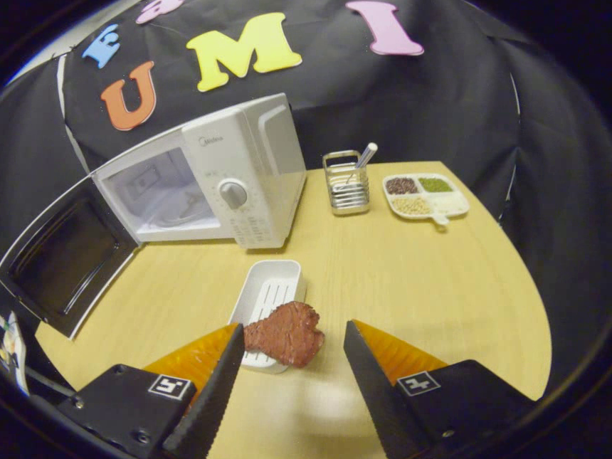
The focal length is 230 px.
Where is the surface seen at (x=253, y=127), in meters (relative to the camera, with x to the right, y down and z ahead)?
(-0.066, -0.154, 0.265)

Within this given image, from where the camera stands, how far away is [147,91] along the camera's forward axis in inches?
20.71

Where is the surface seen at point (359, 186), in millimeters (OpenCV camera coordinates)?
(103, -94, 420)

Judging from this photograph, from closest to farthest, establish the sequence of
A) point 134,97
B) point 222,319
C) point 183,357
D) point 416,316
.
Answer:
1. point 183,357
2. point 416,316
3. point 222,319
4. point 134,97

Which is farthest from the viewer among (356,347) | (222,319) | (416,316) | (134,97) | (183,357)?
(134,97)

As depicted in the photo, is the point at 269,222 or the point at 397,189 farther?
the point at 397,189

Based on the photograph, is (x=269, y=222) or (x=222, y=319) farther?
(x=269, y=222)

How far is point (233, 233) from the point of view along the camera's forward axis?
354mm

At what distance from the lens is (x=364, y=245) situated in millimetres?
354

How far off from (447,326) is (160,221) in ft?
2.00

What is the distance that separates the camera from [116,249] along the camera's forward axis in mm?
400

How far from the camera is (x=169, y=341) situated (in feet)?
0.82

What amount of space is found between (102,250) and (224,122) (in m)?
0.45

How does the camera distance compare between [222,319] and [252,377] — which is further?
[222,319]

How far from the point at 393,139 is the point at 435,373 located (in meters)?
0.71

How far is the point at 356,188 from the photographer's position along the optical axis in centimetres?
42.3

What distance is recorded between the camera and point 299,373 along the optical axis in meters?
0.20

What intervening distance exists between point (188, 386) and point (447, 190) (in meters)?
0.52

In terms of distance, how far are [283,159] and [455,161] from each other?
24.14 inches

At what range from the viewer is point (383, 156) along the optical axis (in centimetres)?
66.9

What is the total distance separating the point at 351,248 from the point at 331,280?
0.07 metres

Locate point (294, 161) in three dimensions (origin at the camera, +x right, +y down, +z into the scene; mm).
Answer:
(-22, -158, 449)

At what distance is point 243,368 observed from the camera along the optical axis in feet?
0.70
